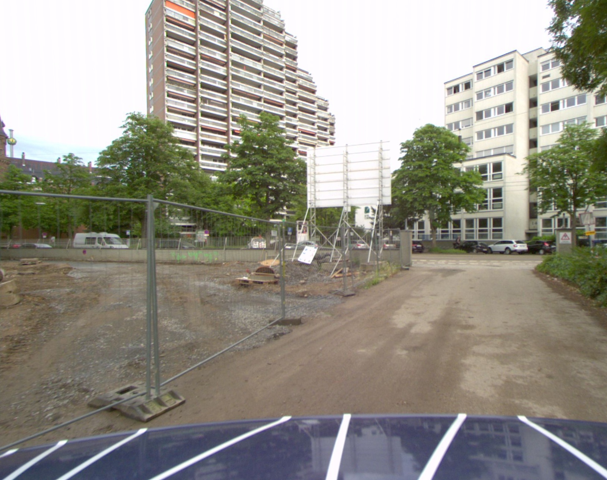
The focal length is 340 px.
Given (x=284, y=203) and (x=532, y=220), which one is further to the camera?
(x=532, y=220)

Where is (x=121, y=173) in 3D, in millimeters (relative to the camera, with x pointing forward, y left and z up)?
(30833, 14785, 5561)

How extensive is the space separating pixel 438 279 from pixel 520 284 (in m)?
3.12

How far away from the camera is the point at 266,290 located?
35.7ft

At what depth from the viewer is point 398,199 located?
127ft

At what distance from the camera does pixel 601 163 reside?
654 cm

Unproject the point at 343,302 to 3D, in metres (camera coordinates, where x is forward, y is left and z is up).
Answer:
(9.47, -1.20, -1.74)

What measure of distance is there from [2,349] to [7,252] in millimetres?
36265

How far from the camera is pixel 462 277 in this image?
44.7 ft

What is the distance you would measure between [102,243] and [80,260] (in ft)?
9.42

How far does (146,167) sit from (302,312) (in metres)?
33.1

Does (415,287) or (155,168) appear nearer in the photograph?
(415,287)

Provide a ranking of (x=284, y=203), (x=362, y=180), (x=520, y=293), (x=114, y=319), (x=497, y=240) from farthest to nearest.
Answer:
(x=497, y=240) > (x=284, y=203) > (x=362, y=180) > (x=520, y=293) > (x=114, y=319)

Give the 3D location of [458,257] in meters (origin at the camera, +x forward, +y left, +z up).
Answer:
(26.93, -13.08, -1.48)

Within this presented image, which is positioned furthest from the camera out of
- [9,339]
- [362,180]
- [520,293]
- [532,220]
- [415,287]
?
[532,220]

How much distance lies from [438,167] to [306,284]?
25.8m

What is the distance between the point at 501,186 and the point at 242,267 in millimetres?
34610

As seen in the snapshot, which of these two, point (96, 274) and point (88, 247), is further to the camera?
point (88, 247)

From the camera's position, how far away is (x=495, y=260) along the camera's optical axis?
23.0 meters

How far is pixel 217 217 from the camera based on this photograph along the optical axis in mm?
47903

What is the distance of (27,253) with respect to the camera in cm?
3373

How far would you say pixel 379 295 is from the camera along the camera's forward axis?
10185 mm

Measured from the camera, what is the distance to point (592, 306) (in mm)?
6974
